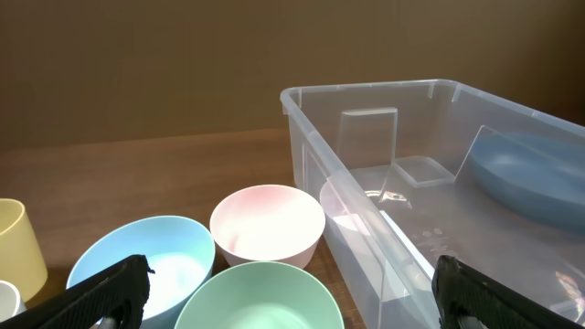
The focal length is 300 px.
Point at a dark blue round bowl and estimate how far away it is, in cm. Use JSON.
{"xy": [526, 169], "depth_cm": 35.1}
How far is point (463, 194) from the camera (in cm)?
42.3
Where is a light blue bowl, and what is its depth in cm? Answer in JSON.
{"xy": [169, 238], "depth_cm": 31.3}
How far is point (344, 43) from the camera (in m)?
0.567
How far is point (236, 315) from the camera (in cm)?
25.3
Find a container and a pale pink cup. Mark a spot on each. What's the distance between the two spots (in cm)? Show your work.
Container: at (262, 295), depth ≈ 26.0 cm
Pale pink cup: at (267, 224), depth ≈ 35.7 cm
Gap in the image plane ≈ 4.4 cm
Depth gap = 35.7 - 26.0 = 9.7 cm
Straight-line distance = √(gap in the image plane² + depth gap²) = √(4.4² + 9.7²) = 10.7 cm
